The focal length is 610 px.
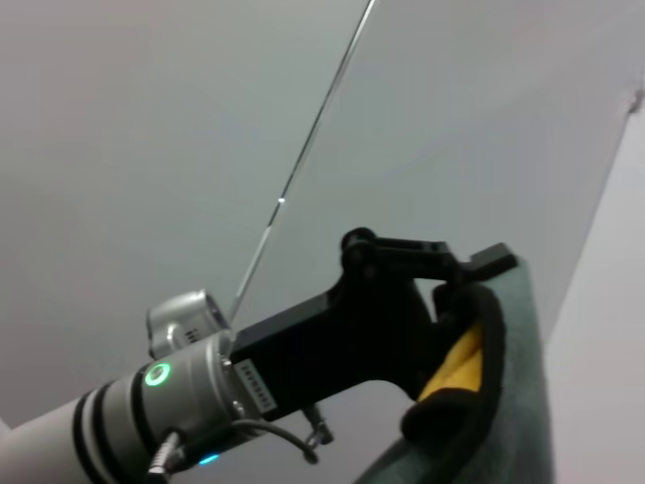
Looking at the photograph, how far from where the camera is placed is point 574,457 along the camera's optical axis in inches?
26.80

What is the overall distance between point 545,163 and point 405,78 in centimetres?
22.9

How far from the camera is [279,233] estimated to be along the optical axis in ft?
2.191

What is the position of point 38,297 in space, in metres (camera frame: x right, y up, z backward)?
(-0.278, -0.052, -0.589)

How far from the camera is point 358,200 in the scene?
2.304 ft

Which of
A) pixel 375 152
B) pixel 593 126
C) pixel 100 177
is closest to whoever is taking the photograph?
pixel 100 177

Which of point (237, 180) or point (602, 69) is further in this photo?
point (602, 69)

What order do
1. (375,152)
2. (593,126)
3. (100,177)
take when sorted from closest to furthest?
(100,177)
(375,152)
(593,126)

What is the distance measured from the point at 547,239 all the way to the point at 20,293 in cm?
62.0

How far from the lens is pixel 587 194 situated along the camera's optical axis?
84.2 cm

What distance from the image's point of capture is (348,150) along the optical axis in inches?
27.75

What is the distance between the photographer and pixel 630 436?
0.634m

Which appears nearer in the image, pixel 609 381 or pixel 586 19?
pixel 609 381

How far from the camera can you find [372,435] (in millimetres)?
690

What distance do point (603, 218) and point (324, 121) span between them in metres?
0.406

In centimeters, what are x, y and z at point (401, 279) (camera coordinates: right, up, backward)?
(3.6, -1.8, -30.4)

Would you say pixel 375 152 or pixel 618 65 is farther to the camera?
pixel 618 65

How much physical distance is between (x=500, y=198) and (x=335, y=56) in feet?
0.895

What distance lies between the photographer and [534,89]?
0.826 m

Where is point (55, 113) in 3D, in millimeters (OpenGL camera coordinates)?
(-268, 128, -605)

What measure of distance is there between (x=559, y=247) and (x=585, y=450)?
0.260 m

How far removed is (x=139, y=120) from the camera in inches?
24.79

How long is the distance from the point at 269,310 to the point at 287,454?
15.5 centimetres
